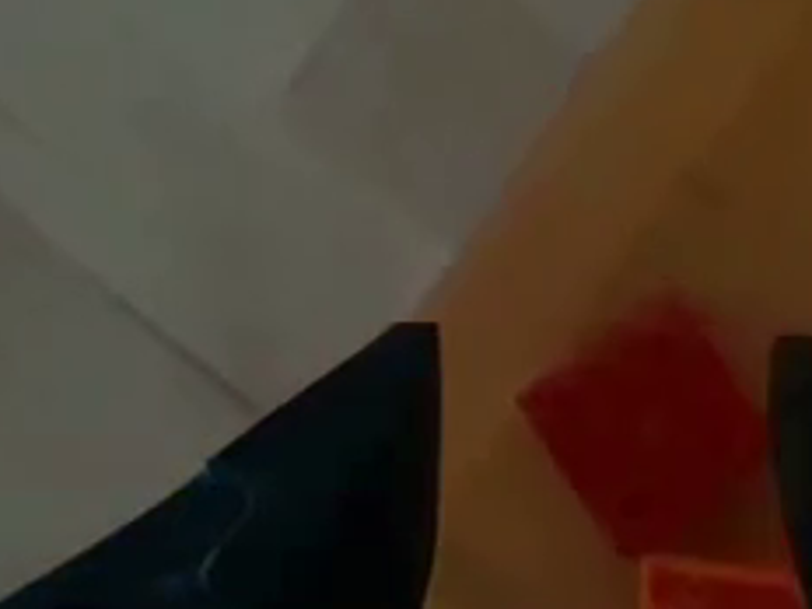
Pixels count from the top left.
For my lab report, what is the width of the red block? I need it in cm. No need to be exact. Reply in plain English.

About 3 centimeters.

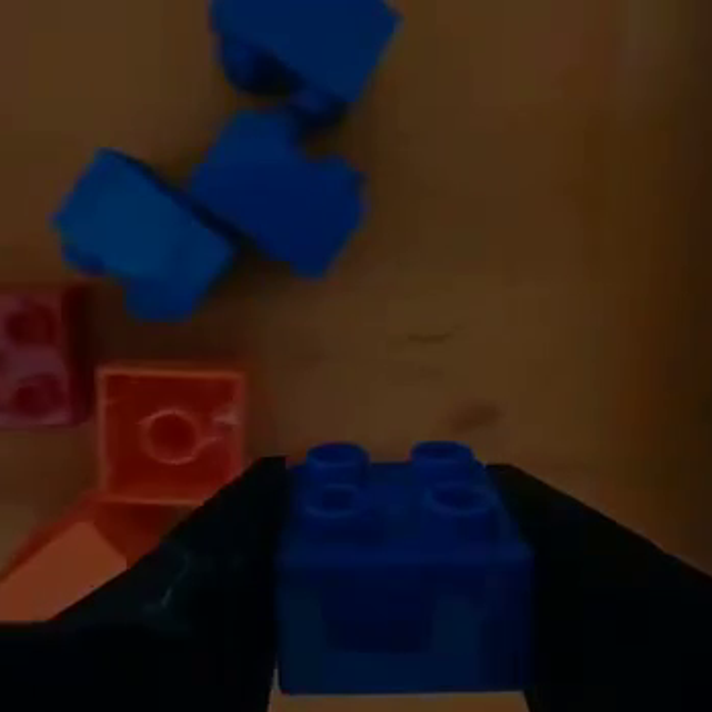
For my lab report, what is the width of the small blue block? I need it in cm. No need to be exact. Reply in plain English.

About 3 centimeters.

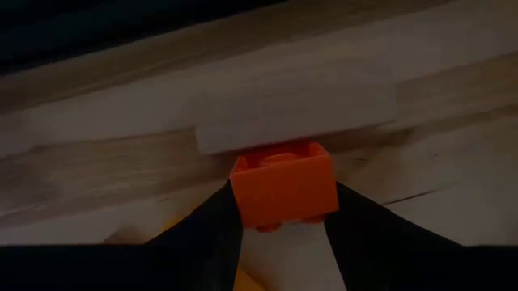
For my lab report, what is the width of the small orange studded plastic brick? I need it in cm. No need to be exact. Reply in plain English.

About 3 centimeters.

